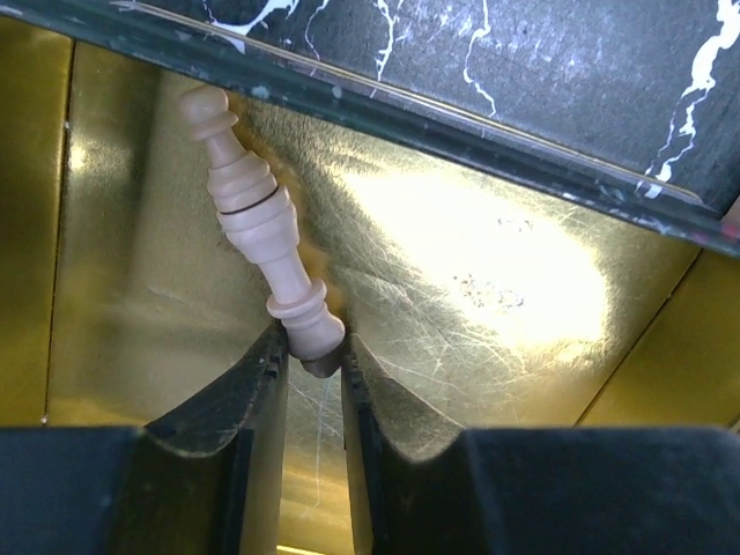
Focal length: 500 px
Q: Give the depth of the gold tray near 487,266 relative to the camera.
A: Approx. 5.6 in.
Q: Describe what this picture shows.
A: A gripper's dark jaws are at one end of pale, turned shapes resembling chess pieces that lie in a shiny gold tray, beside a dark marbled surface with white veins.
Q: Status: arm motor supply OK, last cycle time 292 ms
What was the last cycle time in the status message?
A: 292 ms
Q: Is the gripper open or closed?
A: Slightly open
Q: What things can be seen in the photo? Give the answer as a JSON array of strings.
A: ["pale chess-piece-like turned shapes", "gold metallic tray", "dark marbled surface with white veins", "gripper jaws"]
